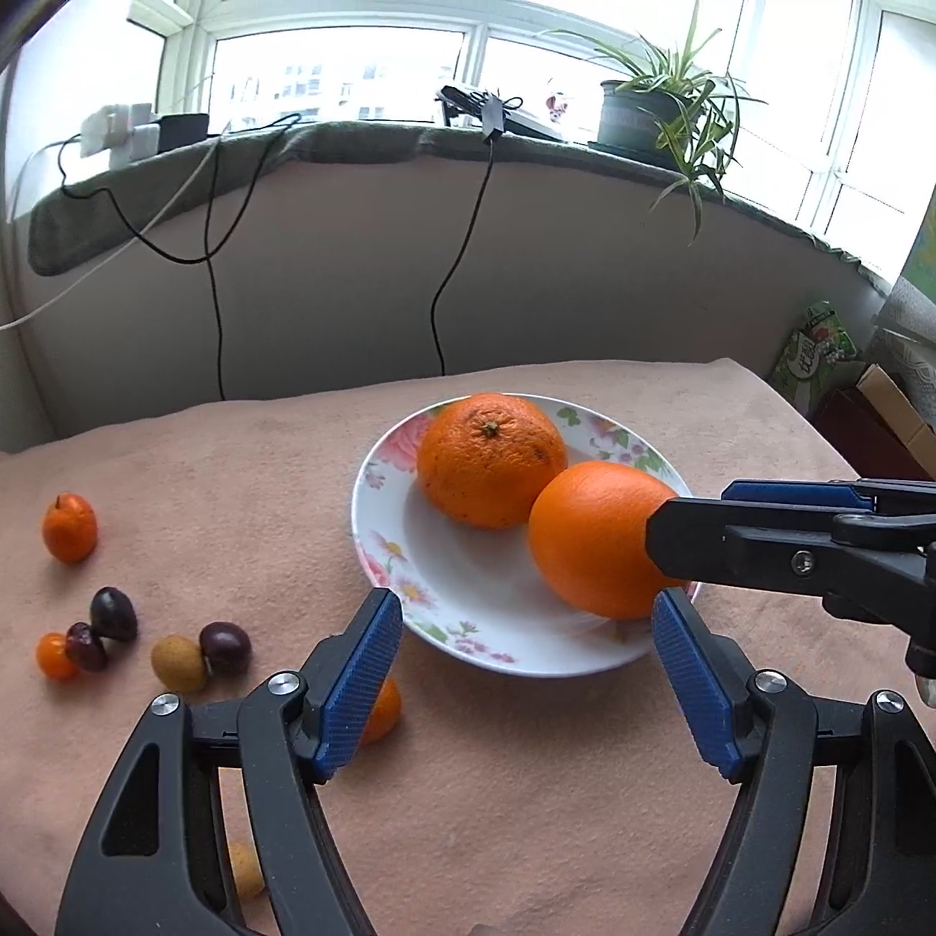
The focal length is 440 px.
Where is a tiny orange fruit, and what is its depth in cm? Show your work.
Location: (590, 518)
Edges: (596, 460), (612, 617)
Span in the image = √((612 - 596)² + (617 - 460)²) = 158 px
Physical span ≈ 6.5 cm
Distance = focal length × physical span / span in the image = 440 × 6.5 / 158 = 18.1 cm
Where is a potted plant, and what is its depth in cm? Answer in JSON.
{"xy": [673, 115], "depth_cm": 35.9}
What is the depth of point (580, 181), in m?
0.395
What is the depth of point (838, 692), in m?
0.184
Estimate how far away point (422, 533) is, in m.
0.212
